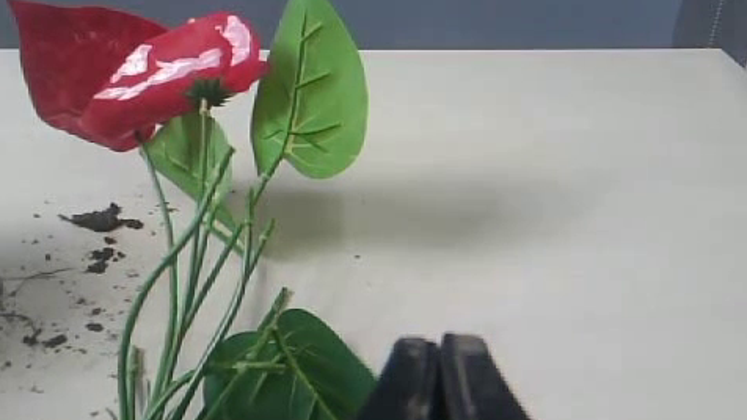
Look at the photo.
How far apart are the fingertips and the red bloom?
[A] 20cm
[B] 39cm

B

